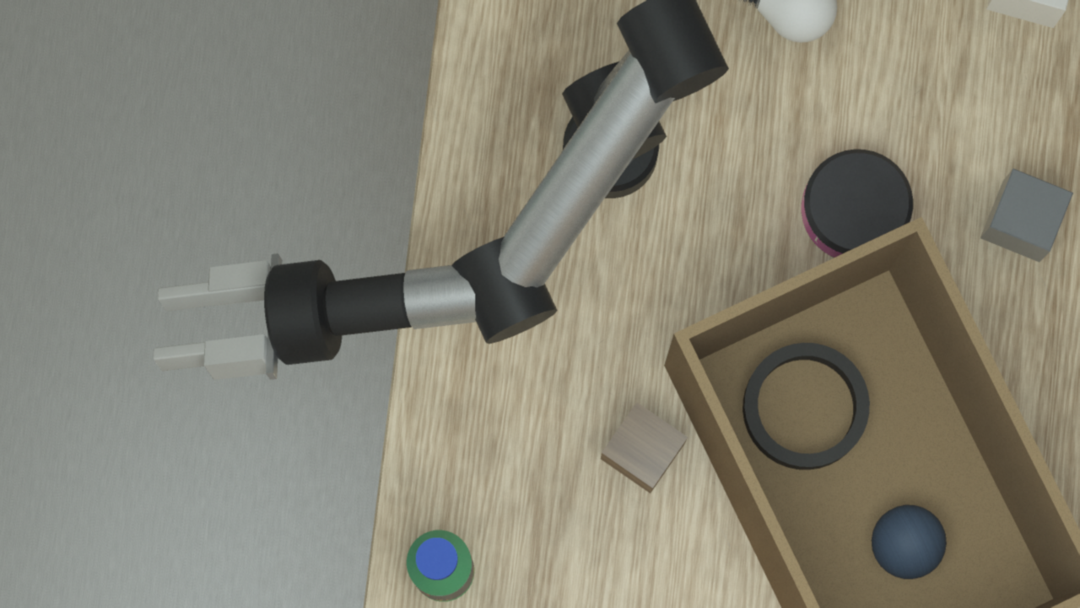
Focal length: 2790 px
The camera sees the cube at <1026, 215> at a depth of 7.0ft.
From the cube at <1026, 215> to the ball at <909, 541> it is 0.9ft.
The block at <643, 447> has a depth from the camera of 7.0ft.
The distance separating the bottle at <440, 566> and pixel <973, 443> is roughly 1.5ft.
The actual distance between pixel <769, 589> and the block at <643, 447> is close to 0.5ft.
